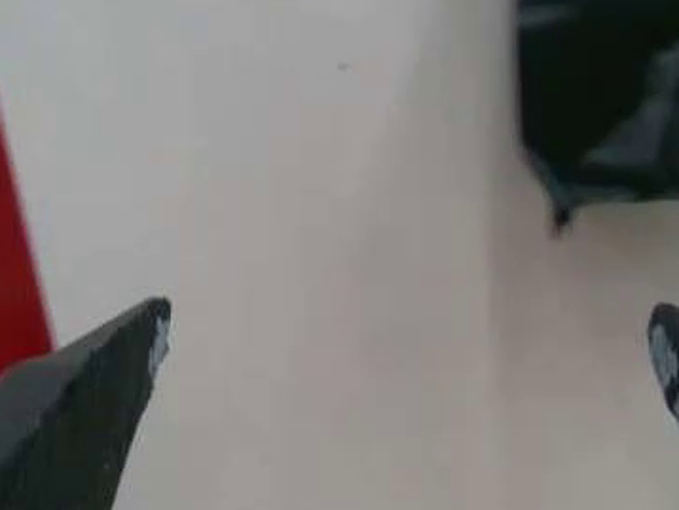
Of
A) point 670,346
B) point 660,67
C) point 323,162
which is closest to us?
point 670,346

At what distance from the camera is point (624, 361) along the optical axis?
22.02 inches

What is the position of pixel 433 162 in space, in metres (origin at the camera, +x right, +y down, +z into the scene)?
(0.078, -0.057, 0.513)

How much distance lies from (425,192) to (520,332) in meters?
0.134

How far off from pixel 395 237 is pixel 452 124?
85mm

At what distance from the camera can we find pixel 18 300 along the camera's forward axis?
0.694m

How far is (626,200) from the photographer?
1.226ft

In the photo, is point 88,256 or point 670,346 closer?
point 670,346

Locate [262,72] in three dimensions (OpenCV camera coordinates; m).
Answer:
(-0.060, -0.107, 0.498)

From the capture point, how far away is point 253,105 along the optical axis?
0.505 m

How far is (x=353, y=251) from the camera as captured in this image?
1.758ft

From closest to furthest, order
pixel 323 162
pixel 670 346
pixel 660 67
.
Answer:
pixel 670 346 < pixel 660 67 < pixel 323 162

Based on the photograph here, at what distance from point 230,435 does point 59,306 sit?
0.177 m

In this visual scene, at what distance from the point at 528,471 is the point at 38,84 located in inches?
19.99

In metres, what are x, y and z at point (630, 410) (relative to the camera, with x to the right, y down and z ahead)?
(0.279, 0.111, 0.574)

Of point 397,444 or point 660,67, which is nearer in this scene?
point 660,67

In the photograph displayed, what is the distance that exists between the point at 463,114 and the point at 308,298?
17.7 cm

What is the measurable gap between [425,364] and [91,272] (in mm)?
304

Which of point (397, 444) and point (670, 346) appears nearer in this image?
point (670, 346)

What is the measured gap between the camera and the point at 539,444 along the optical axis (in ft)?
1.918

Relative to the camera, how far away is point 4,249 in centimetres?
68.1

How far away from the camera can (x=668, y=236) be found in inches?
20.69

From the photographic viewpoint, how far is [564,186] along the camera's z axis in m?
0.386
